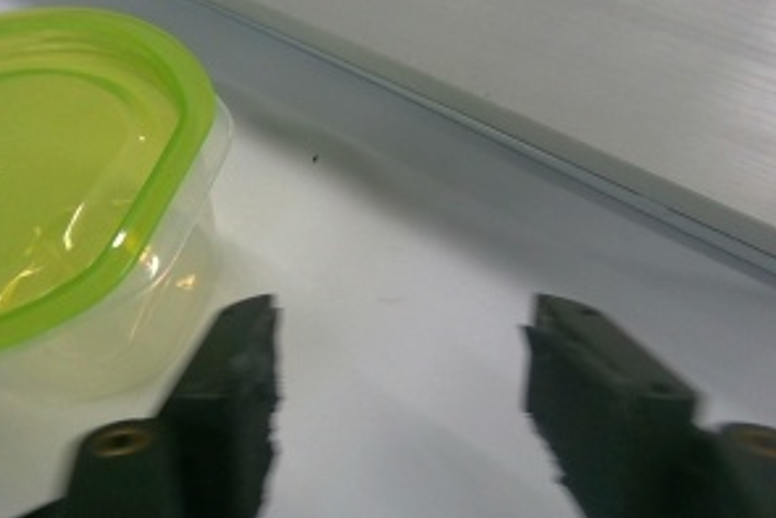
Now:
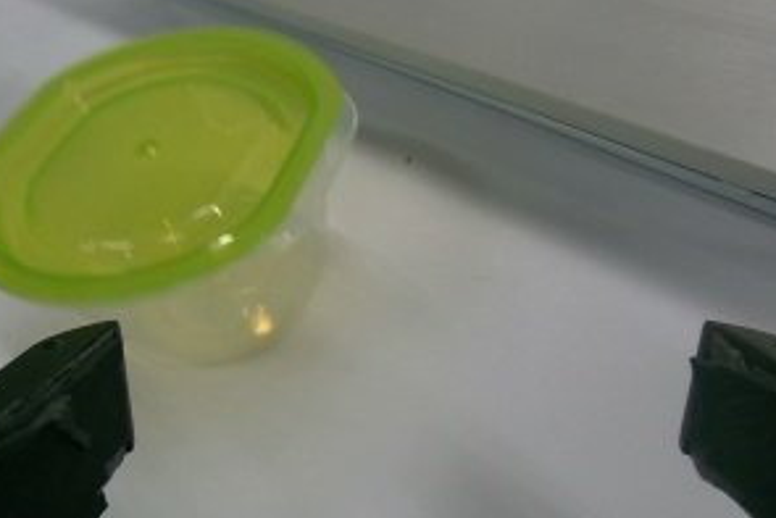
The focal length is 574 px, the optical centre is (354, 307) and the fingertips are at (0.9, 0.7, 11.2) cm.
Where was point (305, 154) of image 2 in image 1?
[177, 161]
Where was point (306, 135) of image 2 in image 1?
[176, 139]
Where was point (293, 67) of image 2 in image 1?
[156, 58]
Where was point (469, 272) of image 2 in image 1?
[372, 288]
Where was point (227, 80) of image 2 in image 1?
[79, 73]
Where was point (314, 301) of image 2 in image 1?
[205, 320]
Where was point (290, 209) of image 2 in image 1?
[158, 228]
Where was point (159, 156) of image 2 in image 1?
[0, 170]
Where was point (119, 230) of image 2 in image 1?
out of view
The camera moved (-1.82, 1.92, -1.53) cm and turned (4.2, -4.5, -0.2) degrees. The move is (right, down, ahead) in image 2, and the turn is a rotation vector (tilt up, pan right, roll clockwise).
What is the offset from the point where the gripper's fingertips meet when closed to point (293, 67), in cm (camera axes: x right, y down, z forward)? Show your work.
Same point in image 1: (156, 58)
Lens distortion: small
Without the rotation = (156, 58) rotated by (-4.2, 4.5, 0.2) degrees = (211, 111)
Shift in x = 211 − 293 = -82 px
Pixels from centre = 211 − 354 = -143 px
Depth = (focal length × move right − pixels from centre × move ahead) ÷ shift = (574 × (-1.82) − (-143) × (-1.53)) ÷ (-82) = (-1044.68 − 218.79) ÷ (-82) = -1263.47 ÷ (-82) = 15.4 cm
Right of the camera = (x − centre x) × depth ÷ focal length = (293 − 354) × 15.4 ÷ 574 = -1.6 cm
Down from the camera = (y − centre y) × depth ÷ focal length = (67 − 307) × 15.4 ÷ 574 = -6.4 cm
From the fingertips = (right, down, depth) − fingertips = (-1.6, -6.4, 15.4) − (0.9, 0.7, 11.2) = (-2.5, -7.1, 4.2) cm
Between the fingers? no
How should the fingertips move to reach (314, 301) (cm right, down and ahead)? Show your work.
Same point in image 1: (205, 320)
Lens distortion: small
Without the rotation = (205, 320) rotated by (-4.2, 4.5, 0.2) degrees = (252, 361)
Shift in x = 252 − 314 = -62 px
Pixels from centre = 252 − 354 = -102 px
Depth = (focal length × move right − pixels from centre × move ahead) ÷ shift = (574 × (-1.82) − (-102) × (-1.53)) ÷ (-62) = (-1044.68 − 156.06) ÷ (-62) = -1200.74 ÷ (-62) = 19.4 cm
Right of the camera = (x − centre x) × depth ÷ focal length = (314 − 354) × 19.4 ÷ 574 = -1.4 cm
Down from the camera = (y − centre y) × depth ÷ focal length = (301 − 307) × 19.4 ÷ 574 = -0.2 cm
From the fingertips = (right, down, depth) − fingertips = (-1.4, -0.2, 19.4) − (0.9, 0.7, 11.2) = (-2.3, -0.9, 8.2) cm
Between the fingers? no
